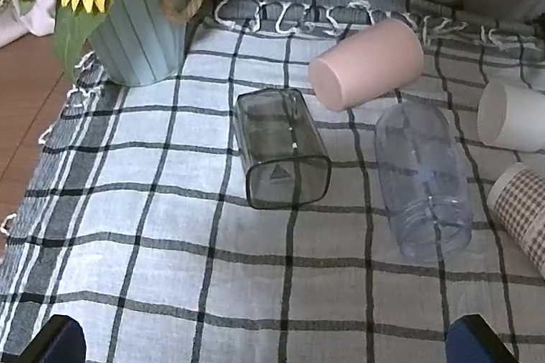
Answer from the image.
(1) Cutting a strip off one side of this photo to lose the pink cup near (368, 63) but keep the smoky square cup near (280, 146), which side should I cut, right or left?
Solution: right
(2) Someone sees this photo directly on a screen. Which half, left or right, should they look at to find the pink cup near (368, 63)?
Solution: right
